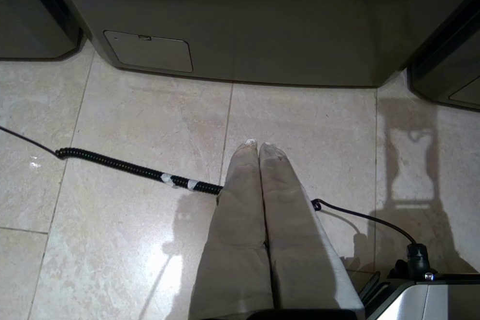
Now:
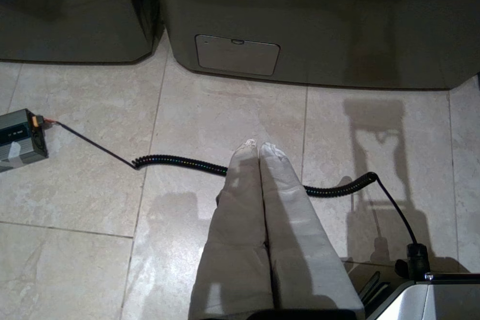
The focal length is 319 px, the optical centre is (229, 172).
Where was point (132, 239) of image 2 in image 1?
[47, 235]
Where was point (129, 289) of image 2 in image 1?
[40, 285]
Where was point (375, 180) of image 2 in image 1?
hidden
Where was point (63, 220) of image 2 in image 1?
out of view
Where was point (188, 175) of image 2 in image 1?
[106, 172]
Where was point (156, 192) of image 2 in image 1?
[73, 188]
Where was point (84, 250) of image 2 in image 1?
out of view
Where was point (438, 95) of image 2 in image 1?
[366, 93]
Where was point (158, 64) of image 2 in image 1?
[85, 61]
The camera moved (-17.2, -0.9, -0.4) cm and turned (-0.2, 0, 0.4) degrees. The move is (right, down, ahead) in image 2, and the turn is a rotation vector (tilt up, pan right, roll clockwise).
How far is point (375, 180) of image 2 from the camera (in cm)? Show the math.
Match in image 1: hidden, so can't triangulate
Depth ≈ 67.0 cm
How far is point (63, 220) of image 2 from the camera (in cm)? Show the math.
Match in image 1: out of view, so can't triangulate
Depth ≈ 64.9 cm
